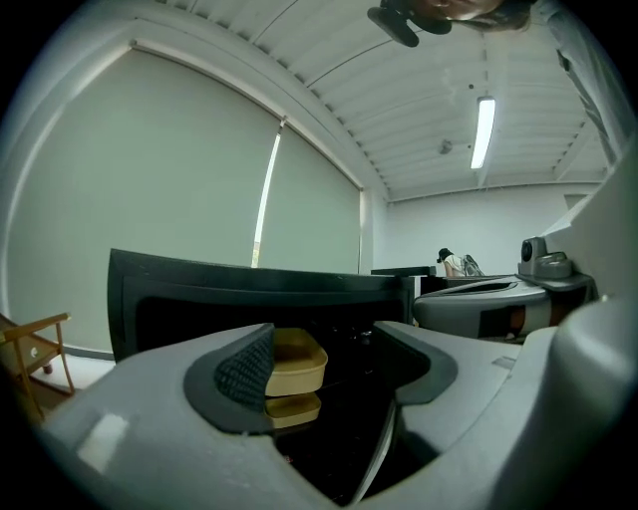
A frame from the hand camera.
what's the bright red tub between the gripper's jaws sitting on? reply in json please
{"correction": "the tub between the jaws isn't bright red, it's a yellowish tan", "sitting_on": "a glossy black surface"}
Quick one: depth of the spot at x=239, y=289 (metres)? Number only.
0.1
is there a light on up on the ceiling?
yes, a long white one
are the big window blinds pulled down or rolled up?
the blinds are pulled down.
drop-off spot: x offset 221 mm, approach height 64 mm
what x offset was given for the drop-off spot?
the x offset for the drop-off spot is 221 mm.
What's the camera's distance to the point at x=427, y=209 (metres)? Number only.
2.7
